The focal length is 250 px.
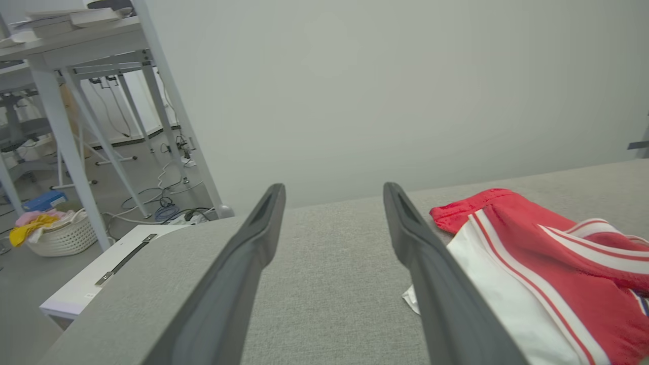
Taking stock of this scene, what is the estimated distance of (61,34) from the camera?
0.600 m

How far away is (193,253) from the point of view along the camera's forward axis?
373 millimetres

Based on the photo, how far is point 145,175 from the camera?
1781mm

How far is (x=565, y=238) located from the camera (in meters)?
0.226

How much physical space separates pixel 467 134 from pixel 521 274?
45.5 centimetres

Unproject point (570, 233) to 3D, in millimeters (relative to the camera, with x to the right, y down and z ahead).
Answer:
(246, 60, 235)

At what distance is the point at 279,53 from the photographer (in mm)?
529

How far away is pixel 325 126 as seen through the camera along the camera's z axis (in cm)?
60.3

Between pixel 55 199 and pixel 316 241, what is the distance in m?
1.538

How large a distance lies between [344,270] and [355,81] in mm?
419

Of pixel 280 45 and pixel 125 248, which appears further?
pixel 125 248

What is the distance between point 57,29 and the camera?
583mm

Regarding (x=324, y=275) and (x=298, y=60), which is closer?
(x=324, y=275)

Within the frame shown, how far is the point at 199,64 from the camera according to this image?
1.784 ft

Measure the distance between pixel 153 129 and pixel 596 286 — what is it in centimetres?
312.7

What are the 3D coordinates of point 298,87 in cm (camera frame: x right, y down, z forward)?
(-5.7, -19.8, 56.0)

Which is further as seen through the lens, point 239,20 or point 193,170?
point 193,170

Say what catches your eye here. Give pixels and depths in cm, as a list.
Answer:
- garment (547, 258): 22.4 cm
